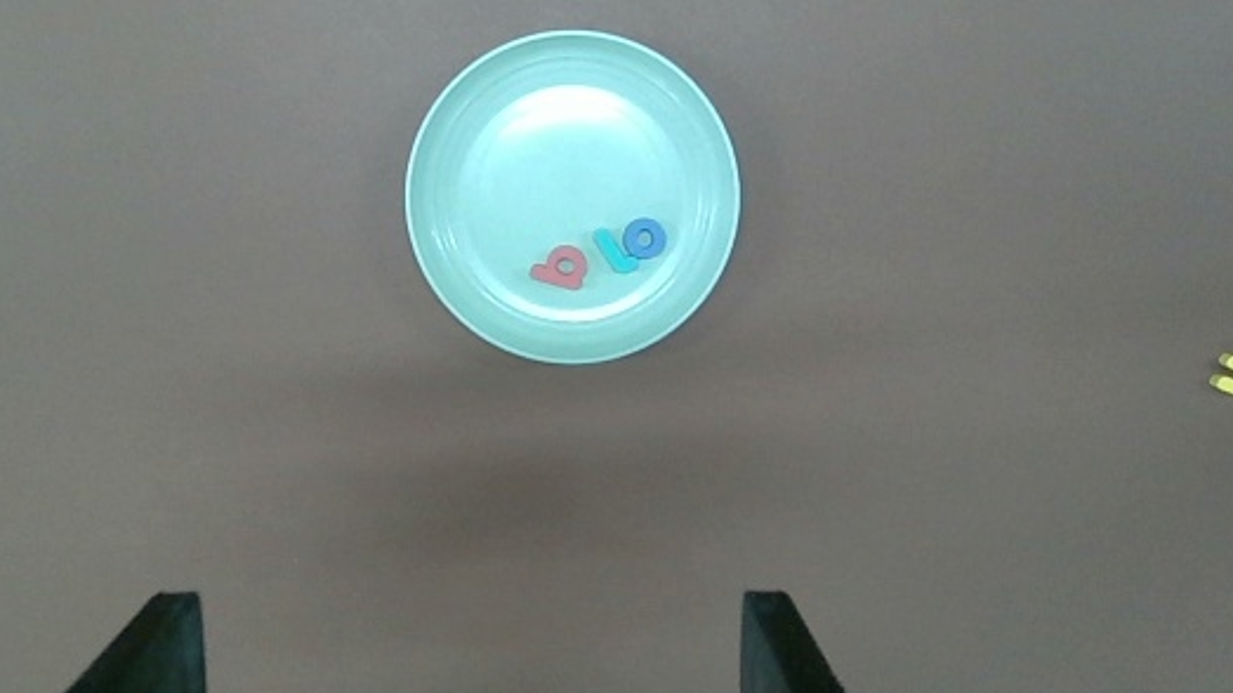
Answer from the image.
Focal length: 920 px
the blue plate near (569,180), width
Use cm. 19.6 cm
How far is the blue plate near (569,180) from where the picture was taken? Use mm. 558 mm
